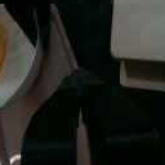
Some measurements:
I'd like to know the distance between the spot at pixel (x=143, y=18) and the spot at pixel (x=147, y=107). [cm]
10.9 centimeters
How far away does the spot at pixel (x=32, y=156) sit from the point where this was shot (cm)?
7.3 centimeters
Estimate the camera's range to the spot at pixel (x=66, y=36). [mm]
286 millimeters
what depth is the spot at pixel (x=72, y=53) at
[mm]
281 millimeters
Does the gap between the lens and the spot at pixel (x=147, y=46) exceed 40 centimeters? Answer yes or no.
no
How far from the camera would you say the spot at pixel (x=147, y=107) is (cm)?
25.2 centimeters
